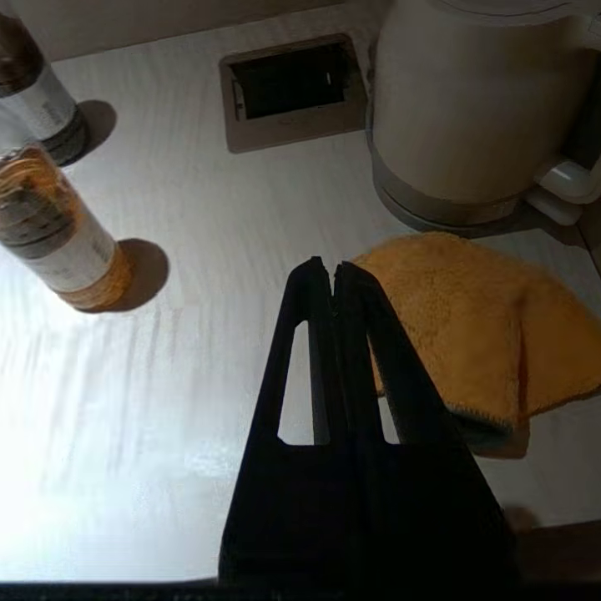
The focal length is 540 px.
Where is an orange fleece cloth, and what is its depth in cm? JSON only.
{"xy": [519, 353], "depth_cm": 33.6}
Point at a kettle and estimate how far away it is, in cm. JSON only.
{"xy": [486, 61], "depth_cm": 29.3}
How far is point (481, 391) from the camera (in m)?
0.320
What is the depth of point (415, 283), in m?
0.361
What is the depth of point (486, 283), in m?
0.351
